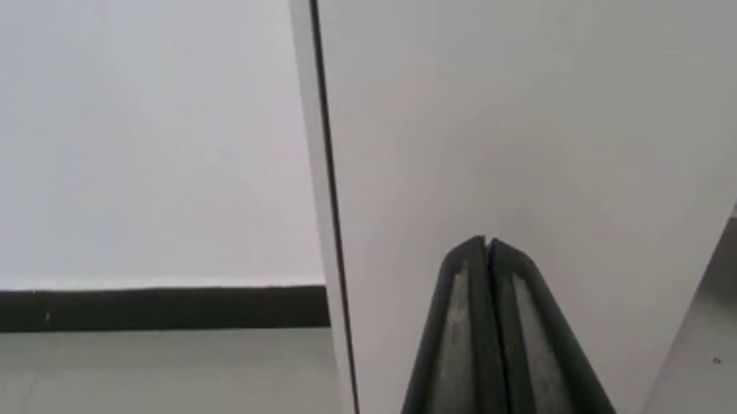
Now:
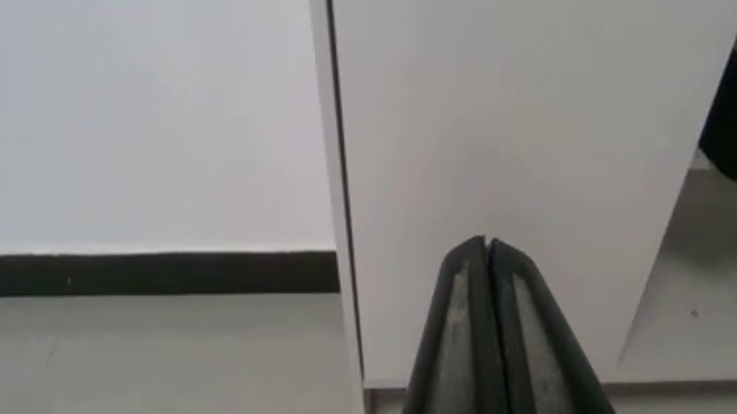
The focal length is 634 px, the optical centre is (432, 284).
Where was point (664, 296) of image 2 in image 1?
[684, 342]
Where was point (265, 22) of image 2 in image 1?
[251, 48]
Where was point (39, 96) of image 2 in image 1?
[9, 126]
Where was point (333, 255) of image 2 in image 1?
[323, 288]
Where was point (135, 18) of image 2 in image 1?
[109, 44]
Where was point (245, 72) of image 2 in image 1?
[231, 101]
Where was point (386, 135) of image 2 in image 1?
[377, 197]
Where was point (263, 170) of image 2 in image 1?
[252, 203]
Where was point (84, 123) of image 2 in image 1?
[58, 155]
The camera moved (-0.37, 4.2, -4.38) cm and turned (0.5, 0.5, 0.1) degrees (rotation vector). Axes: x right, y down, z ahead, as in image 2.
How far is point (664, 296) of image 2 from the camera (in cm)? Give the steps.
Same point in image 1: (684, 342)
Lens distortion: small
With the camera's turn undone = (684, 342) rotated by (-0.5, -0.5, -0.1) degrees = (678, 347)
Disparity in y = 347 - 296 = 51 px
Pixels from centre = 347 - 284 = 63 px
Depth = (focal length * move down - pixels from centre * move ahead) / disparity = (634 * 4.2 - 63 * (-4.38)) / 51 = (2662.8 - (-275.94)) / 51 = 2938.74 / 51 = 57.6 cm
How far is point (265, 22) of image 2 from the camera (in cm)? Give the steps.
Same point in image 1: (251, 48)
Lens distortion: small
With the camera's turn undone = (251, 48) rotated by (-0.5, -0.5, -0.1) degrees = (245, 54)
Disparity in y = 54 - 22 = 32 px
Pixels from centre = 54 - 284 = -230 px
Depth = (focal length * move down - pixels from centre * move ahead) / disparity = (634 * 4.2 - (-230) * (-4.38)) / 32 = (2662.8 - 1007.4) / 32 = 1655.4 / 32 = 51.7 cm
